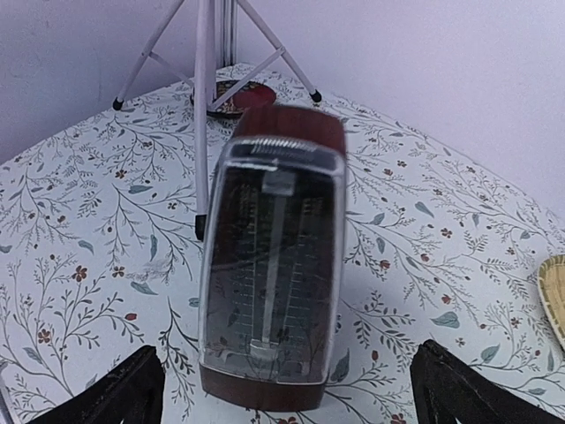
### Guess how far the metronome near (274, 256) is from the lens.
roughly 10.6 centimeters

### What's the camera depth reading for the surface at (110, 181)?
roughly 36.1 centimeters

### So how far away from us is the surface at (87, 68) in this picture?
roughly 48.0 centimeters

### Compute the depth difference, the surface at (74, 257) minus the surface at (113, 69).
roughly -25.6 centimeters

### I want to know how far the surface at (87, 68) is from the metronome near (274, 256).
roughly 62.8 centimeters

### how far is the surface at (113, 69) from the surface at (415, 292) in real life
roughly 67.8 centimeters

